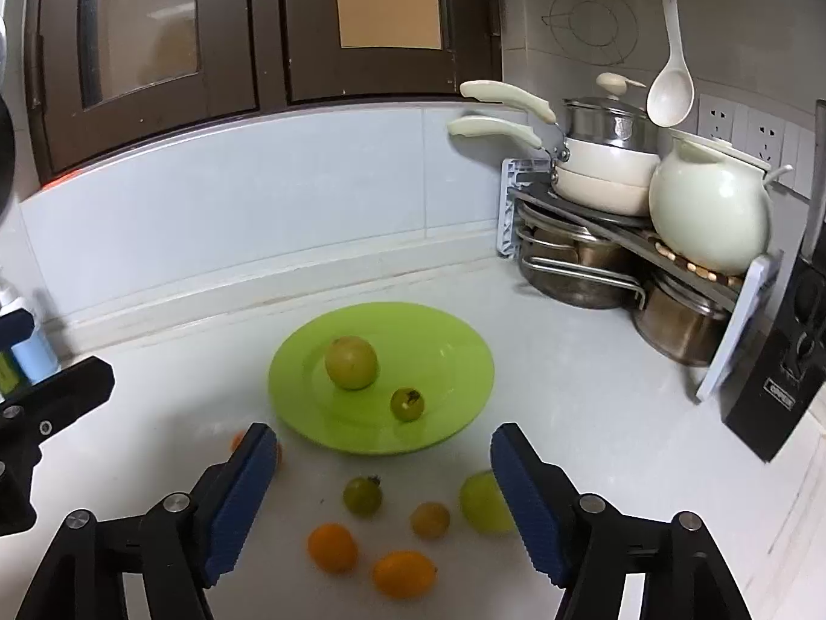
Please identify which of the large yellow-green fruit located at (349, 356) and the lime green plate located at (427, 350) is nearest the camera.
The large yellow-green fruit
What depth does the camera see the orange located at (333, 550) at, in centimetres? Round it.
About 20 centimetres
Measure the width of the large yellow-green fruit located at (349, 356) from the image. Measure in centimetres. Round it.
About 5 centimetres
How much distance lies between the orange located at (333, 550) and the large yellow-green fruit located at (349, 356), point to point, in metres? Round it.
About 0.17 metres
